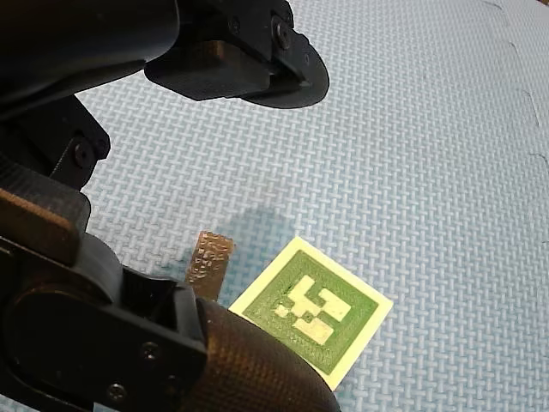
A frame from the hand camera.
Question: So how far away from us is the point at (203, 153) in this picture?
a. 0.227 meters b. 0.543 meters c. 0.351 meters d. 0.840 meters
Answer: a.

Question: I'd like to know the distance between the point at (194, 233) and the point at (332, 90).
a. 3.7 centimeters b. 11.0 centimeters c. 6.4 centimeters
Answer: b.

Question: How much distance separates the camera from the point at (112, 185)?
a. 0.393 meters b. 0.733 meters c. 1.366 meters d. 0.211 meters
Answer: d.

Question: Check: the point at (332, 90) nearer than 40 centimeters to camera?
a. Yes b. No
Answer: a.

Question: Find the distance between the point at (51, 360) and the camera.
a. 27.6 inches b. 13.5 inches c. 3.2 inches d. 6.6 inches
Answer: c.

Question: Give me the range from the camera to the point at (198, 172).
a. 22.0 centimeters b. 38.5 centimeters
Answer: a.

